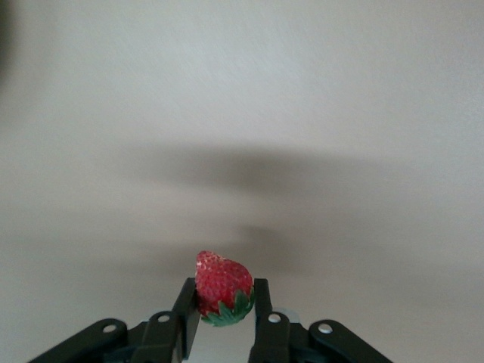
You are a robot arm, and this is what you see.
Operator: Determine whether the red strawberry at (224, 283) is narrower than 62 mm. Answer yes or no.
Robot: yes
